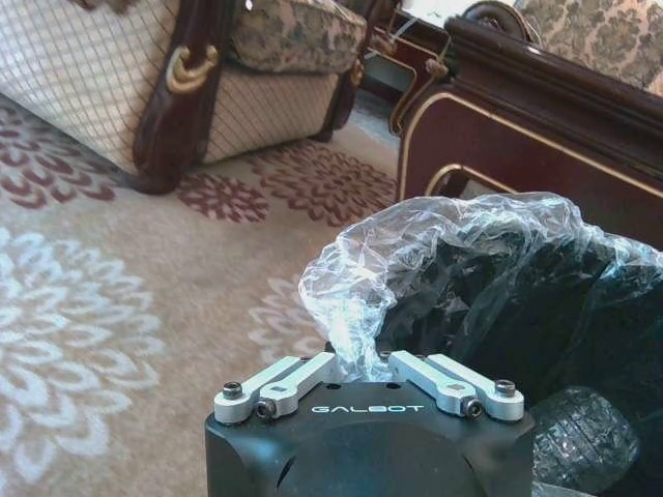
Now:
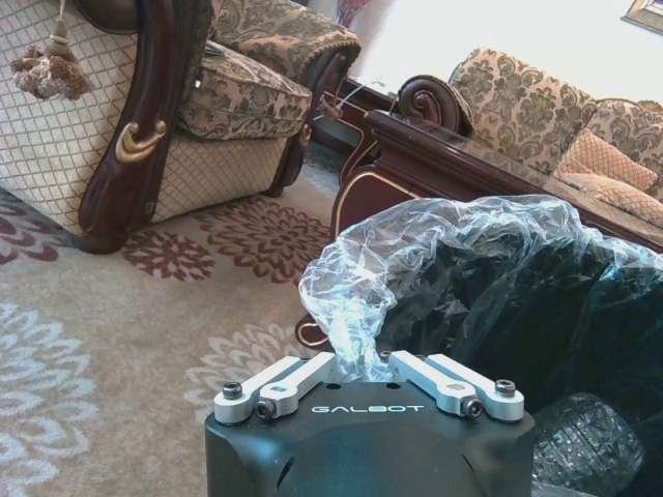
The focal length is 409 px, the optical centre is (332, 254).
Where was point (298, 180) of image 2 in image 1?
[348, 125]
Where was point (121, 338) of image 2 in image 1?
[182, 276]
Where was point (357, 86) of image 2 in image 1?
[410, 19]
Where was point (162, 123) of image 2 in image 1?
[213, 49]
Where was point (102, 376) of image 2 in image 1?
[166, 313]
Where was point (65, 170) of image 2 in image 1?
[117, 102]
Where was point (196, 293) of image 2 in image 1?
[252, 235]
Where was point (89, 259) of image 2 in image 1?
[145, 199]
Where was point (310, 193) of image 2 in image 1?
[360, 138]
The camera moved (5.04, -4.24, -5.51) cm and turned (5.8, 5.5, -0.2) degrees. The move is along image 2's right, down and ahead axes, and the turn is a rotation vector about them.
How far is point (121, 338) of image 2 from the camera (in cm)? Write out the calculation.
In image 1: (182, 276)
Lens distortion: small
With the camera's turn undone = (182, 276) rotated by (-5.8, -5.5, 0.2) degrees = (134, 319)
Disparity in y = 319 − 338 = -19 px
Pixels from centre = 319 − 254 = 65 px
Depth = (focal length × move down − pixels from centre × move ahead) / disparity = (409 × (-4.24) − 65 × (-5.51)) / (-19) = (-1734.16 − (-358.15)) / (-19) = -1376.01 / (-19) = 72.4 cm
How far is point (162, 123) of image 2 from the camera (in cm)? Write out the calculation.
In image 1: (213, 49)
Lens distortion: small
With the camera's turn undone = (213, 49) rotated by (-5.8, -5.5, 0.2) degrees = (176, 92)
Disparity in y = 92 − 123 = -31 px
Pixels from centre = 92 − 254 = -162 px
Depth = (focal length × move down − pixels from centre × move ahead) / disparity = (409 × (-4.24) − (-162) × (-5.51)) / (-31) = (-1734.16 − 892.62) / (-31) = -2626.78 / (-31) = 84.7 cm
